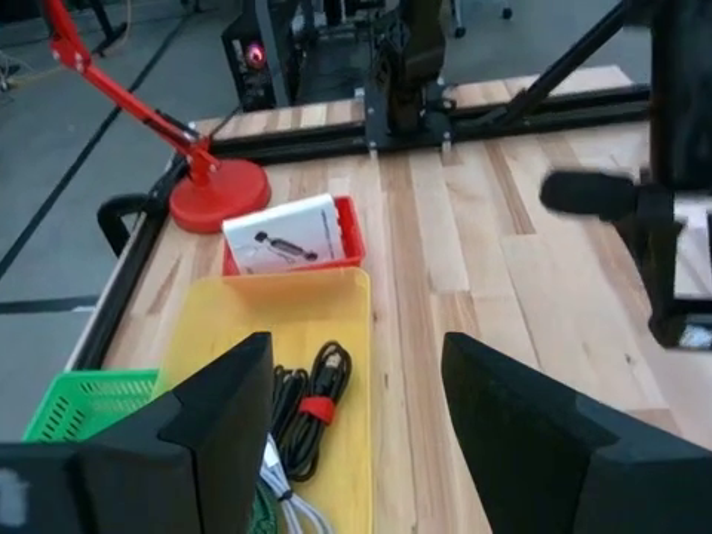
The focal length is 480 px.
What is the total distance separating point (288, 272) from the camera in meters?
0.48

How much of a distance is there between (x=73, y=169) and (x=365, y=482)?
288.8 centimetres

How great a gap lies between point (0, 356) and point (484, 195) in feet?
6.04

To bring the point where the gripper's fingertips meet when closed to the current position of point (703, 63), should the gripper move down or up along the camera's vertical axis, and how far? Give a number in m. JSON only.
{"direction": "up", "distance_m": 0.144}

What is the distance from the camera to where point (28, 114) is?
332.5cm

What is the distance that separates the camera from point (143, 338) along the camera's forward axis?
20.70 inches

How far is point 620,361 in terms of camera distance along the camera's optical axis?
44.8 cm

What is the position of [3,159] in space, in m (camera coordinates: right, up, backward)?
(-2.234, 0.683, -2.859)

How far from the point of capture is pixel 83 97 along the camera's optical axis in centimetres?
342.5

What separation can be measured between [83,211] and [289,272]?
227.5 cm

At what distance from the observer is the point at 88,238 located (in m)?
2.15

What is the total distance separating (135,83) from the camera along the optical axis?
346.9 cm

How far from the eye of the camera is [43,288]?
1917 mm

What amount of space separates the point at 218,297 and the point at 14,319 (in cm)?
177.9

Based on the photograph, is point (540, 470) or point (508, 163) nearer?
point (540, 470)

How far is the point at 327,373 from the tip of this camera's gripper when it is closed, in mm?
336

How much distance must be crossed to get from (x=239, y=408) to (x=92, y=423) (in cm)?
46.1

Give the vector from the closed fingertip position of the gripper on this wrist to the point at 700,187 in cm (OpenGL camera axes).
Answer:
(21.8, 7.1, -21.3)

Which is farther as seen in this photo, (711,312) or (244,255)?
(244,255)

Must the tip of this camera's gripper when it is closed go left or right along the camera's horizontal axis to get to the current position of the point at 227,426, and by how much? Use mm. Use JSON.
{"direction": "left", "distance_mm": 19}

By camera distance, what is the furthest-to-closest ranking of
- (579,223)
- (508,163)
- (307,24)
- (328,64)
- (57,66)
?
(57,66) > (307,24) > (328,64) > (508,163) > (579,223)

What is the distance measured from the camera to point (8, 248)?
2.16 meters

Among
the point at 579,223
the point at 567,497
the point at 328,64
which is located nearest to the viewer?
the point at 567,497

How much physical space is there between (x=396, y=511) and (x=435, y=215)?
36.6 cm

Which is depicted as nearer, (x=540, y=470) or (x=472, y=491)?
(x=540, y=470)

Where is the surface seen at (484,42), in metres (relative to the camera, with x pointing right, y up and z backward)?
(0.834, 1.473, -3.226)

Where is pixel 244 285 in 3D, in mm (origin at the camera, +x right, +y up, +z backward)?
(-117, -19, -493)
